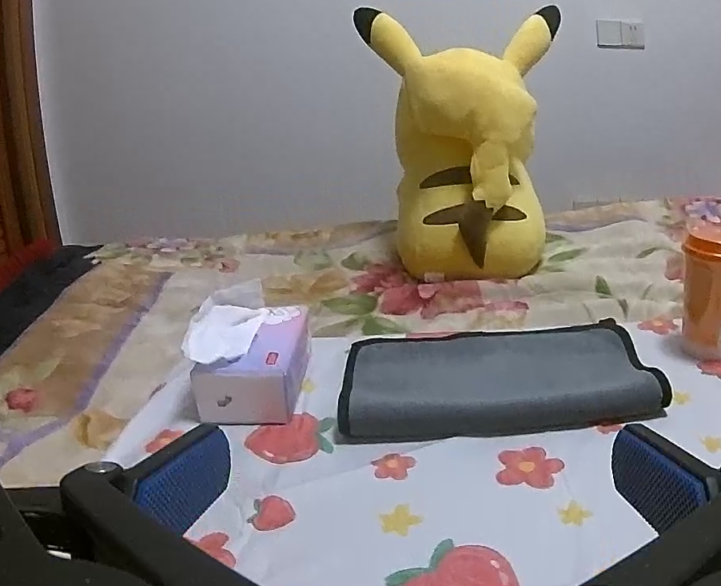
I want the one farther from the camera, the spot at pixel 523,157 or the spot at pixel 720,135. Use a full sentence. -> Of the spot at pixel 523,157 and the spot at pixel 720,135, the one farther from the camera is the spot at pixel 720,135.
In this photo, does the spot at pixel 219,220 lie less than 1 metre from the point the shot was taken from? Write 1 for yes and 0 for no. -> 0
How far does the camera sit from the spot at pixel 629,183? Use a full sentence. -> From the viewpoint of this photo, the spot at pixel 629,183 is 1.88 metres away.
